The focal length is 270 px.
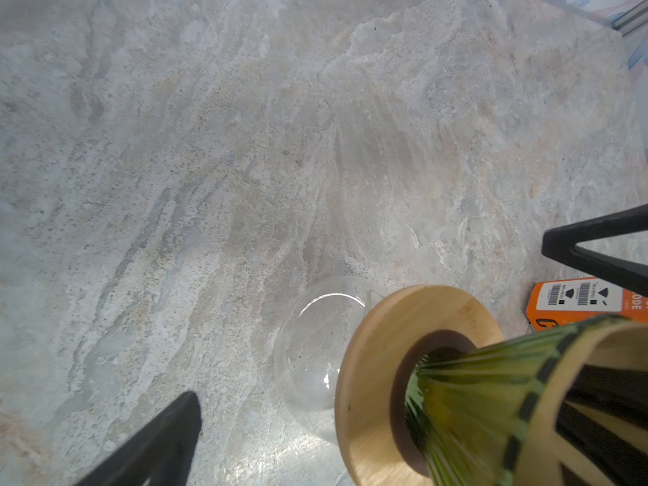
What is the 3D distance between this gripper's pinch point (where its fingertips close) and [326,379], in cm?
14.8

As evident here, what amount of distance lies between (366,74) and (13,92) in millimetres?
271

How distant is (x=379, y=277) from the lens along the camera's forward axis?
0.260 m

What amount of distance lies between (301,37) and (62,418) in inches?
12.79

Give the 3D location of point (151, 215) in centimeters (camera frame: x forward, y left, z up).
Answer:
(19.9, 12.2, 1.8)

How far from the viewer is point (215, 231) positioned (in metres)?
0.213

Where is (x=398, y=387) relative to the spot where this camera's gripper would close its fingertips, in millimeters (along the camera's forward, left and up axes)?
(22, -29, -5)

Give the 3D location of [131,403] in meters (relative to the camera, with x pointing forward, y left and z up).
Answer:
(0.181, 0.126, -0.099)

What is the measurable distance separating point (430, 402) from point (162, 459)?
9.4 centimetres

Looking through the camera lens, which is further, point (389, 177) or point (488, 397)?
point (389, 177)

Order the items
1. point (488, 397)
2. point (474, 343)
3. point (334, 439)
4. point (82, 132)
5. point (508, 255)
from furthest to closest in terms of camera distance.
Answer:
1. point (508, 255)
2. point (334, 439)
3. point (82, 132)
4. point (474, 343)
5. point (488, 397)

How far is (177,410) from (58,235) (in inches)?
6.52

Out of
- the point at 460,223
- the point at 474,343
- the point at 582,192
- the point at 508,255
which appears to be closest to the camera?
the point at 474,343

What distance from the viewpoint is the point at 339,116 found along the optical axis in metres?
0.266

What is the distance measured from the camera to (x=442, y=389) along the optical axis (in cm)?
10.1

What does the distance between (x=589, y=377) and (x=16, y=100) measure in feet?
1.046

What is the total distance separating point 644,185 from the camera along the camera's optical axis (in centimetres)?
49.0

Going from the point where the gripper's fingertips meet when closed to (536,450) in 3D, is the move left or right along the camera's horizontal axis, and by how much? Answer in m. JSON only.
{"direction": "right", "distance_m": 0.042}

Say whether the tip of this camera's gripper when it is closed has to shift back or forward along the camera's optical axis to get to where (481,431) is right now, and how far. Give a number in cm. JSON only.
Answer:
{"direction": "back", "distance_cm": 2.0}

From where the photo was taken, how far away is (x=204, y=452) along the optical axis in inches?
7.57

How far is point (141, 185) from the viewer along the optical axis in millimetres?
199

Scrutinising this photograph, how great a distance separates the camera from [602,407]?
0.082 metres

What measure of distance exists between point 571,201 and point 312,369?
0.448 meters

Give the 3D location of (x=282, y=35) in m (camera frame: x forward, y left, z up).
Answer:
(0.254, 0.037, 0.177)

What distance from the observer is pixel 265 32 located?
0.248m

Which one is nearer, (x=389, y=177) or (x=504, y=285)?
(x=389, y=177)

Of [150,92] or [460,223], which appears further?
[460,223]
